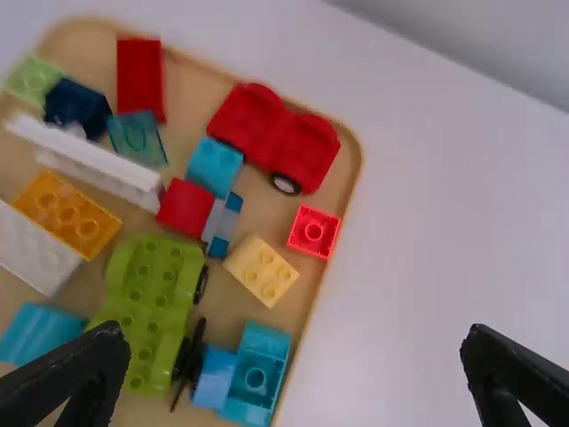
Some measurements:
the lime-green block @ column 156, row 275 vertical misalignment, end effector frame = 0.059m down.
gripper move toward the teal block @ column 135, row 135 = 0.110m left, 0.017m up and 0.172m forward.
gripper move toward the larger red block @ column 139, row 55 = 0.115m left, 0.068m up and 0.215m forward.
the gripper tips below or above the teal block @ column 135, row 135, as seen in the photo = Below.
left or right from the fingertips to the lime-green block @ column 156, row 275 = Left.
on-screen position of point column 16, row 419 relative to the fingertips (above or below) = Below.
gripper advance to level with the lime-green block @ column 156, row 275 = 0.113m.
